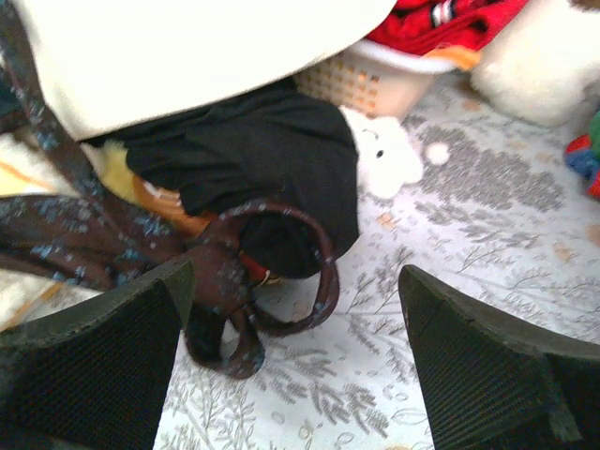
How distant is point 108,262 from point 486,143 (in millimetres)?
334

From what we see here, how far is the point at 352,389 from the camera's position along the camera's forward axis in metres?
0.22

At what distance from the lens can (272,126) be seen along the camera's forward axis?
0.746 feet

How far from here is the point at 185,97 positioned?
0.22 meters

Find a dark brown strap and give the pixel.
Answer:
(234, 280)

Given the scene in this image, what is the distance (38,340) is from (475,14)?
271 millimetres

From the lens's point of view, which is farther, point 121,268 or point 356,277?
point 356,277

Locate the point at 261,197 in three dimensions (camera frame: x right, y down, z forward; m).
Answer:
(-0.023, -0.020, 0.217)

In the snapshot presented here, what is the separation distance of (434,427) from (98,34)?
252 millimetres

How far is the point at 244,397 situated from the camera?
22.1cm

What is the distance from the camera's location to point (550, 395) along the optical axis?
0.200 feet

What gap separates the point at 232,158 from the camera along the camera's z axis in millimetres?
211

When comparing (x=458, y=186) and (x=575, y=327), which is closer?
(x=575, y=327)

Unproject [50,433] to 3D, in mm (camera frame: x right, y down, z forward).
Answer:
(-49, 40, 70)

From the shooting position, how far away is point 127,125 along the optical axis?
222mm

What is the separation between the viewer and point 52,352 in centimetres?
6.6

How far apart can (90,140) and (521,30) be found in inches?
14.09

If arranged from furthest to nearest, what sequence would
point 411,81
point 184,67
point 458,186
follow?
point 458,186 → point 411,81 → point 184,67
